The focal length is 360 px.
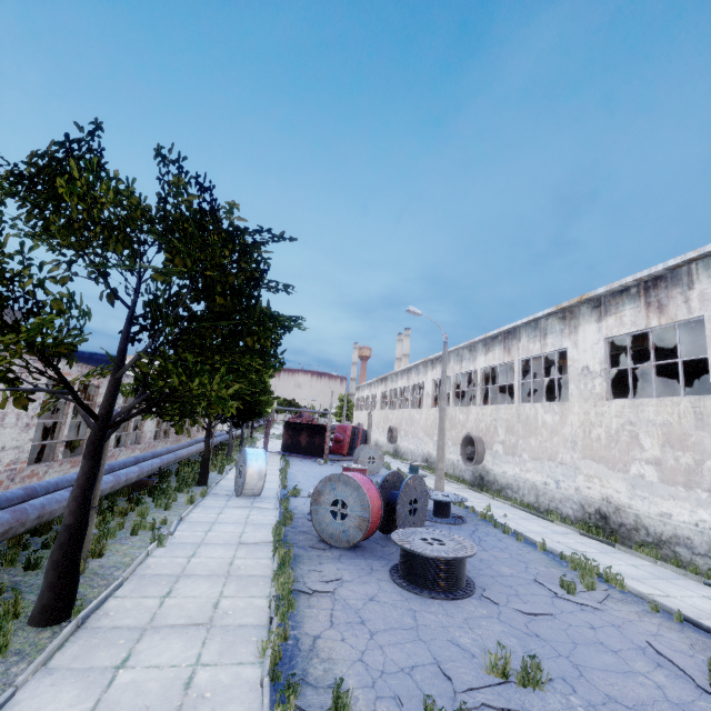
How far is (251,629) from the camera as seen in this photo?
6.14 meters

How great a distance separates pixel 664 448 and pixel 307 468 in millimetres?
20314

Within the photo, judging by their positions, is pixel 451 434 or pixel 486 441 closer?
pixel 486 441

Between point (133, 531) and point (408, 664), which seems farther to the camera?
point (133, 531)

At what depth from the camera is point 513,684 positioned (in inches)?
208

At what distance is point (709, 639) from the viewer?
7.13 metres

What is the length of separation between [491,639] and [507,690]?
137cm

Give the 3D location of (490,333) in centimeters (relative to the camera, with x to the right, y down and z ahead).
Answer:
(876, -141, 2306)

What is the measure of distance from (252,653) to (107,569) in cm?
452

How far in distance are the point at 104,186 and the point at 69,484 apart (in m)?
9.65

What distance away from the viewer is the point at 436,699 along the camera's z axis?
4.87 meters

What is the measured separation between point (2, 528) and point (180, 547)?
3814 mm

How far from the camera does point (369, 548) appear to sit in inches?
417

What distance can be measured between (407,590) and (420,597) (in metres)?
0.34

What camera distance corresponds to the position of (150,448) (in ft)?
76.9

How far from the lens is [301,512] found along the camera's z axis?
45.4 ft

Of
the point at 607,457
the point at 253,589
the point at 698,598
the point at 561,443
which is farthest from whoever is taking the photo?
the point at 561,443

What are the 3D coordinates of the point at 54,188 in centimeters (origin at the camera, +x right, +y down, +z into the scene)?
(-484, -269, 572)

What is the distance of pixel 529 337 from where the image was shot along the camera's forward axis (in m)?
19.9

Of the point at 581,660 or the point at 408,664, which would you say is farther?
the point at 581,660

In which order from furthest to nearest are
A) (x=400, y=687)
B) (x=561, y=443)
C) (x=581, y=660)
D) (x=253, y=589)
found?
(x=561, y=443) → (x=253, y=589) → (x=581, y=660) → (x=400, y=687)

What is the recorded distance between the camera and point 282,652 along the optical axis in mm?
5605

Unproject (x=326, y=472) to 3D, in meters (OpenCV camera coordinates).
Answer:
(-2.03, 8.10, 24.56)
